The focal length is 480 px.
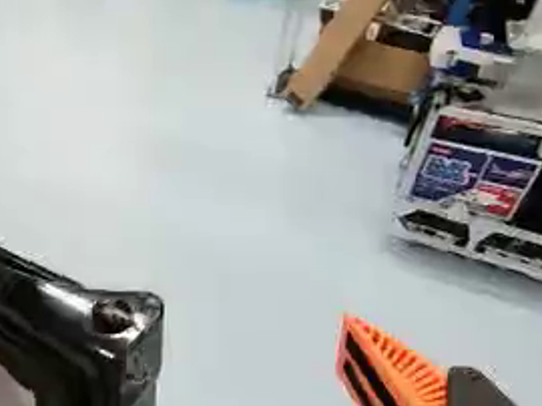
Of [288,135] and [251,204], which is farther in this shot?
[288,135]

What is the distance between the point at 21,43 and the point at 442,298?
254.9cm

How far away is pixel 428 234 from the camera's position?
5.010ft

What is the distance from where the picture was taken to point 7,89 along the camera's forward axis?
2.071m

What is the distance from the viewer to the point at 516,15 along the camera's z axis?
206.8 centimetres

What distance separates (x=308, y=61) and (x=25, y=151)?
1.275 meters

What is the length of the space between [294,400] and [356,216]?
0.770 m

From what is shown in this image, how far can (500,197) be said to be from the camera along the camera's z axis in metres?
1.441

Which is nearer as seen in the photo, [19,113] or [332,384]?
[332,384]

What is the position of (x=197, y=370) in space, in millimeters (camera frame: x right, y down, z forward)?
(-160, 372, 1041)

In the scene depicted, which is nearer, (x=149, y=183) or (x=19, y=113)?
(x=149, y=183)

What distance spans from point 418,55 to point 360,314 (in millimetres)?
1316

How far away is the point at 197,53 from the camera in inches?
111.24

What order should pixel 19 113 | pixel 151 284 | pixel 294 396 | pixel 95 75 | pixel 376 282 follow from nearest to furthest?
pixel 294 396, pixel 151 284, pixel 376 282, pixel 19 113, pixel 95 75

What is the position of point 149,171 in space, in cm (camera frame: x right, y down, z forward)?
(-43.1, -11.3, 167.7)

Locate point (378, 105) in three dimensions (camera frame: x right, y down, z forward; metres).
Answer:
(0.478, -0.454, 2.481)

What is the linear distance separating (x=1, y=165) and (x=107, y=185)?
40.5 cm

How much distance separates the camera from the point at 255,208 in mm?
1618

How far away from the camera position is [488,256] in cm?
150.7

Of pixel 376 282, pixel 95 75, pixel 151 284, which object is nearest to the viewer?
pixel 151 284

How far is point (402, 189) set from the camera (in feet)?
4.943

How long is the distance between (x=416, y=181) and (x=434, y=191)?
0.054 metres

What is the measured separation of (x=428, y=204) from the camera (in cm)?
149.6
